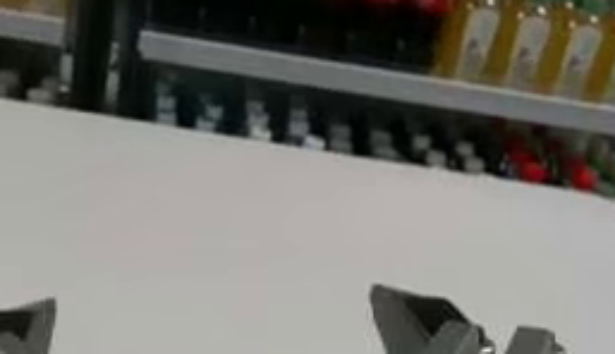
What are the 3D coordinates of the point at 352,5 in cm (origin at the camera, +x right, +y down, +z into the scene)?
(6.2, -24.6, 113.5)

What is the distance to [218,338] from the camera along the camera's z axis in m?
0.399

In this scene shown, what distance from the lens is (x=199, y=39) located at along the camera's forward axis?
1101 millimetres

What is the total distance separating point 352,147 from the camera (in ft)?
4.379

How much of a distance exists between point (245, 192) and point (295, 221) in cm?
4.5

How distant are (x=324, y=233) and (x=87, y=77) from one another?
1.995ft

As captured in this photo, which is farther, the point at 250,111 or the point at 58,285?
the point at 250,111

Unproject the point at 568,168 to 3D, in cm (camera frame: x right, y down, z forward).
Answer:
(40.3, -1.5, 130.0)

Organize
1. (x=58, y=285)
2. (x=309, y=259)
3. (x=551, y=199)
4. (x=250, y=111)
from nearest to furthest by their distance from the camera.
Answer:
(x=58, y=285) < (x=309, y=259) < (x=551, y=199) < (x=250, y=111)

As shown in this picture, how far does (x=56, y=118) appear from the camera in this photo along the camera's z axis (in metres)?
0.595

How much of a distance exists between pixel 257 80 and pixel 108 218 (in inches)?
35.57

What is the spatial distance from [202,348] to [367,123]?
101.4 centimetres

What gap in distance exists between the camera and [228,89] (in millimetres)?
1353

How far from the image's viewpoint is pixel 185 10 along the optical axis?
43.77 inches

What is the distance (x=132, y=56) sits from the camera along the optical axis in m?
1.059

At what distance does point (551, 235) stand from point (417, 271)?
14.2cm

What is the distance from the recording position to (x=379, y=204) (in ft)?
1.927

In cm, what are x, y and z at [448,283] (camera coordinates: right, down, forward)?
(8.5, 6.5, 50.5)

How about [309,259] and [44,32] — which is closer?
[309,259]

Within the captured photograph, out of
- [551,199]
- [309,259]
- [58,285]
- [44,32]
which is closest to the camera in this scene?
[58,285]

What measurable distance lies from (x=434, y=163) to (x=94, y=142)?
0.794m

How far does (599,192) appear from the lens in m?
1.274
